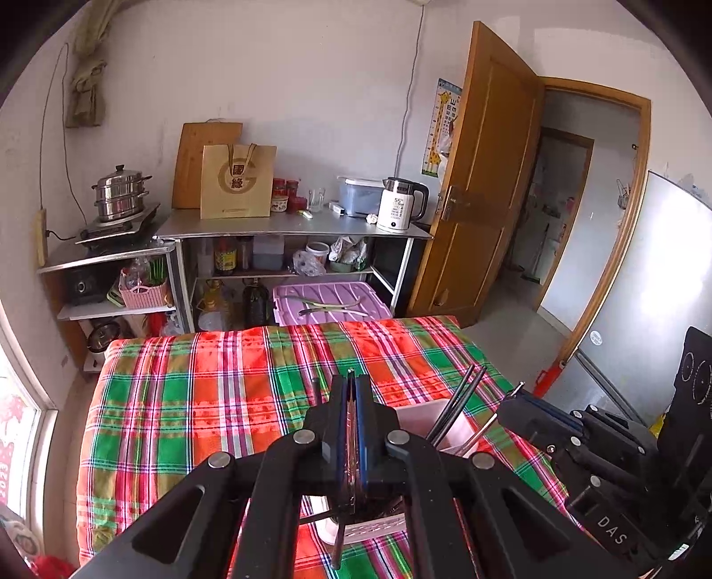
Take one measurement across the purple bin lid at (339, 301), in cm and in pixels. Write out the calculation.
True size ~ 53.6 cm
Endpoints: (274, 306), (379, 299)
Apparent size = sqrt((379 - 274)**2 + (306 - 299)**2) = 105 px
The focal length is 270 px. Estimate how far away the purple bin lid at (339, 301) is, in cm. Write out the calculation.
Distance from the camera = focal length * true size / apparent size = 270 * 53.6 / 105 = 137.8 cm
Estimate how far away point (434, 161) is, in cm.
150.3
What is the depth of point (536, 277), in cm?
338.4
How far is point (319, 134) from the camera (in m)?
1.194
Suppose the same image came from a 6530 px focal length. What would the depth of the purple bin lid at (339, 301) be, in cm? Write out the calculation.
Distance from the camera = focal length * true size / apparent size = 6530 * 53.6 / 105 = 3333.4 cm
